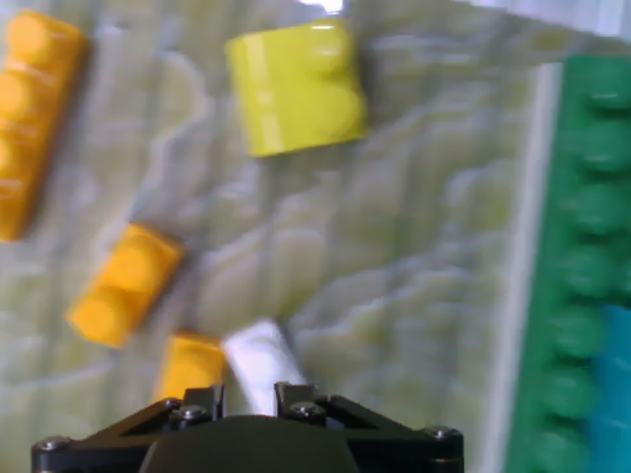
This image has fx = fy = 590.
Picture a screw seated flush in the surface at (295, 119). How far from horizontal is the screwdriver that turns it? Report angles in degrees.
87 degrees
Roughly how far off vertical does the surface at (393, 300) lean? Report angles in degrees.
90 degrees
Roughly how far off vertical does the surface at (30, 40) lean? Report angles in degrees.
75 degrees
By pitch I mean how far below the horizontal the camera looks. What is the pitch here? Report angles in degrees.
86 degrees
